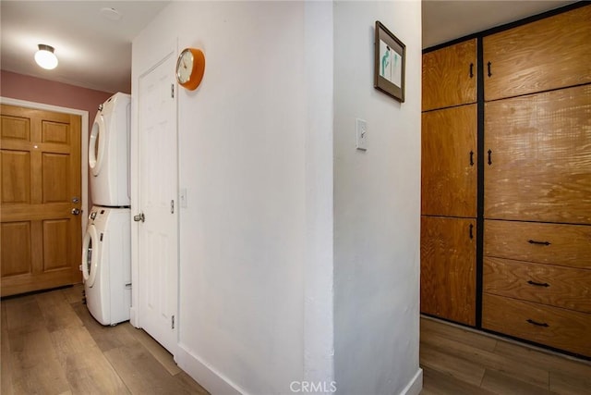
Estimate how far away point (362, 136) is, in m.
1.111
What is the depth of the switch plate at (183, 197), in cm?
175.1
